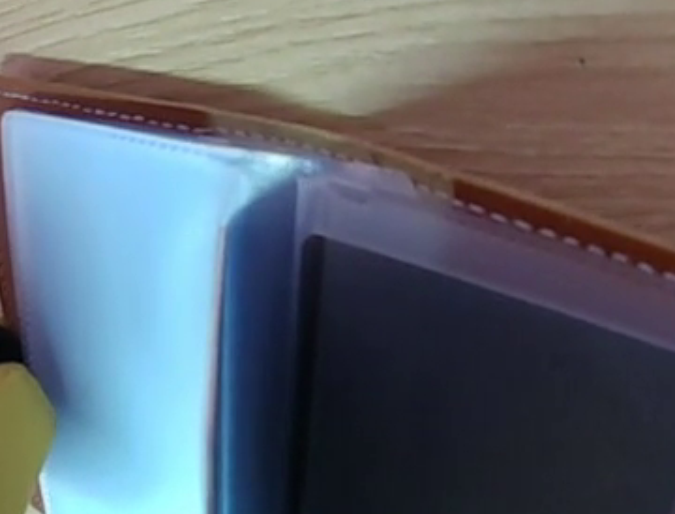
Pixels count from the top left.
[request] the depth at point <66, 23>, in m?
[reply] 0.131
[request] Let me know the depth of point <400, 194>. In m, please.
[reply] 0.100
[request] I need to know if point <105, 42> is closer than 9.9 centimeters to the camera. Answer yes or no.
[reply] No
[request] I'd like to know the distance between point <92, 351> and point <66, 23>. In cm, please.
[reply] 6.0
